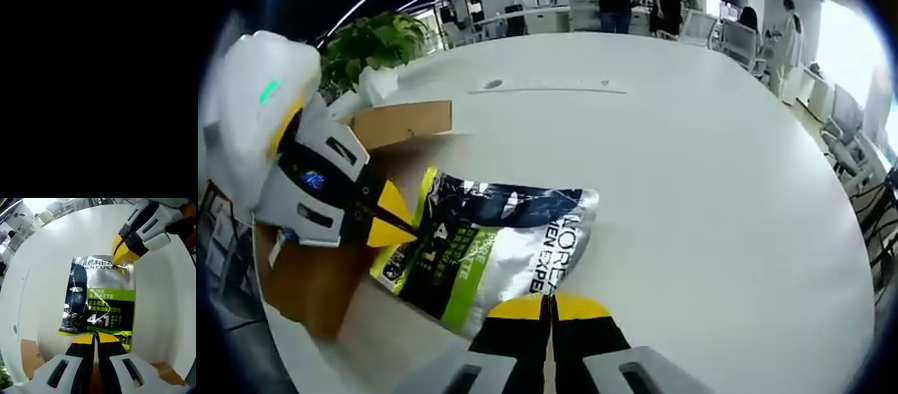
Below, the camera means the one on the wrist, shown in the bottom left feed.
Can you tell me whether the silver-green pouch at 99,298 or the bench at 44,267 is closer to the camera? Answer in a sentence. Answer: In the depth comparison of the silver-green pouch at 99,298 and the bench at 44,267, the closer one is the silver-green pouch.
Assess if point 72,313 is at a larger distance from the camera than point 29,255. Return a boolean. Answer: false
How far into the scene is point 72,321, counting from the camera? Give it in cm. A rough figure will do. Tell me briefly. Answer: The scene depth at point 72,321 is 15 cm.
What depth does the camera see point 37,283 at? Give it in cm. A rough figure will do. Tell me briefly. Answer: The camera is separated from point 37,283 by 21 cm.
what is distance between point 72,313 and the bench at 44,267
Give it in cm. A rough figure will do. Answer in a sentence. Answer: The distance separating point 72,313 and the bench at 44,267 is roughly 18 cm.
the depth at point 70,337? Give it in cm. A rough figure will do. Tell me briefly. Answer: Point 70,337 appears at a camera distance of 15 cm.
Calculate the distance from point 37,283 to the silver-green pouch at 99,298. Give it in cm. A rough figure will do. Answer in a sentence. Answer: Going straight from point 37,283 to the silver-green pouch at 99,298 covers 20 cm.
